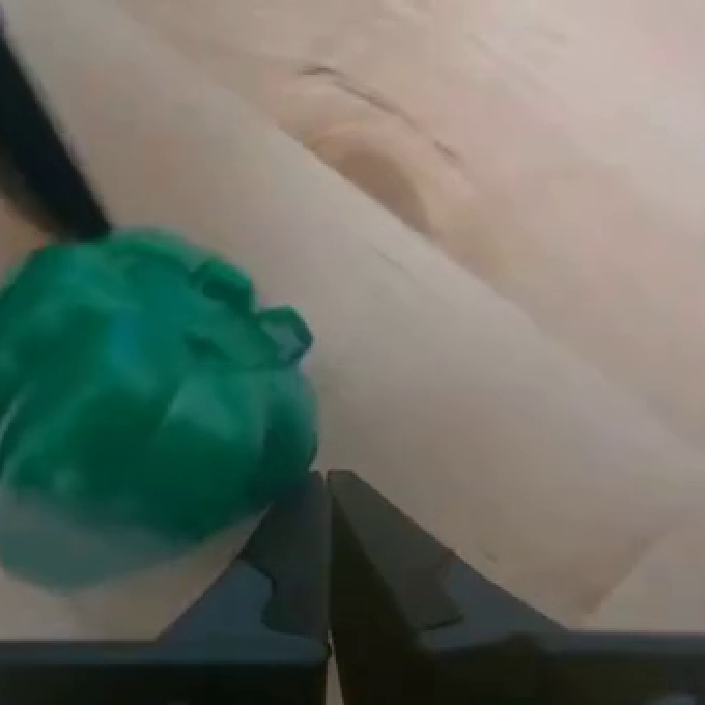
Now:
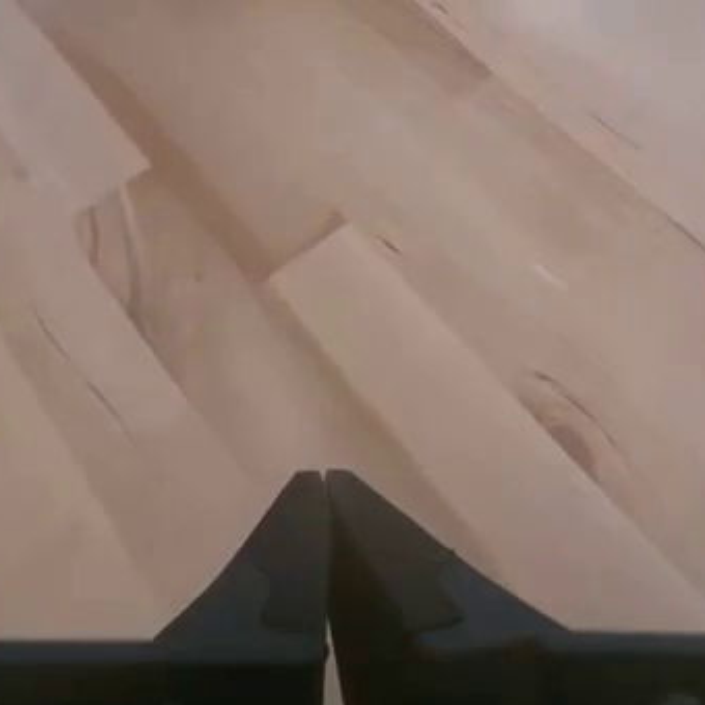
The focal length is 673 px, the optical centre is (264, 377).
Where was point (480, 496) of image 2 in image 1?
hidden
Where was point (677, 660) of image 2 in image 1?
on the gripper
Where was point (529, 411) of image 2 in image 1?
[295, 138]
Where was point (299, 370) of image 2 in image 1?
out of view
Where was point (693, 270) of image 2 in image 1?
out of view
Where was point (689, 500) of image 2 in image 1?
[603, 230]
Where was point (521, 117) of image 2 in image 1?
out of view
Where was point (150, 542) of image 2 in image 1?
out of view
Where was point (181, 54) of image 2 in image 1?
out of view
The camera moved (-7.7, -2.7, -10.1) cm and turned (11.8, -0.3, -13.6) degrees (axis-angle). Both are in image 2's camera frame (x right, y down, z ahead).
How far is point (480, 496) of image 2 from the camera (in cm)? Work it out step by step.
Same point in image 1: hidden, so can't triangulate
Estimated depth ≈ 22.1 cm
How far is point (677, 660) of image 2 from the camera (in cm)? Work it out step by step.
Same point in image 1: it moves with the camera, so can't triangulate
Estimated depth ≈ 3.5 cm
